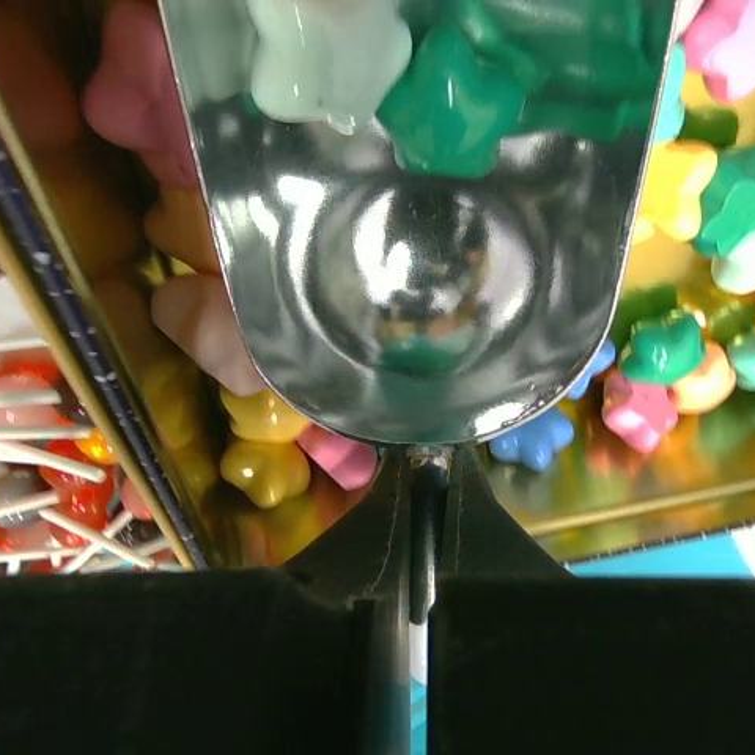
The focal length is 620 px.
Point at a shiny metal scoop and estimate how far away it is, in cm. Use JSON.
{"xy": [419, 310], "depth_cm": 10.7}
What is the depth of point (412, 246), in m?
0.102
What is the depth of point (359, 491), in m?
0.160
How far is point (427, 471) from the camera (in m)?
0.122
